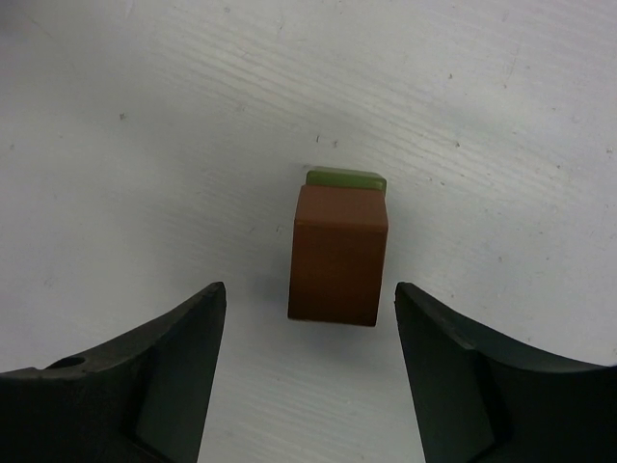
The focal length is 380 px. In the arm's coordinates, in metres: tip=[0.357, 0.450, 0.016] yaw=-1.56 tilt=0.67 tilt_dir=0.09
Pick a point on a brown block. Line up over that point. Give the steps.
Brown block: pixel (341, 222)
Spot straight below the gripper: (312, 283)
Gap right in the image ≈ 0.010 m
Gap up in the image ≈ 0.028 m
Image right, in the arm's axes = (cos(yaw), sin(yaw)) = (cos(-1.56), sin(-1.56)) = (0.011, -1.000)
Image up, in the arm's axes = (-sin(yaw), cos(yaw)) = (1.000, 0.011)
Move = gap right · image right + gap up · image up = 0.010 · (0.011, -1.000) + 0.028 · (1.000, 0.011) = (0.028, -0.010) m
New position = tip + move = (0.357, 0.450) + (0.028, -0.010) = (0.385, 0.440) m
Distance to move = √(0.028² + (-0.010)²) = 0.030 m
Lined up before moving (within 0.02 m)? 0.030 ≥ 0.02, so no
